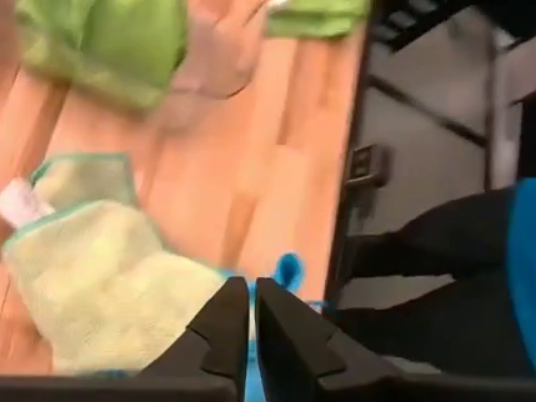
1. Looking at the gripper, is the pale green towel seen at (x=96, y=281) off to its left or its right?
Left.
2. How deep is the pale green towel seen at (x=96, y=281) relative to the fingertips, in the gripper's pointing direction? [millimetres]
176 mm.
